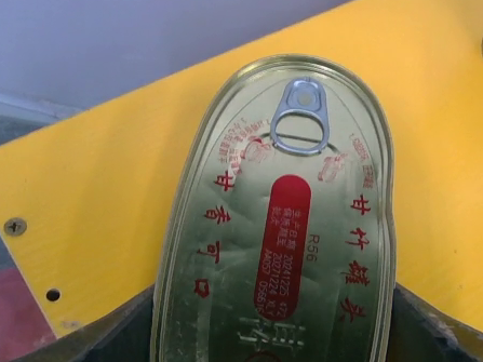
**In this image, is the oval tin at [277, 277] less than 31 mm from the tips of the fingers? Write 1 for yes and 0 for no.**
1

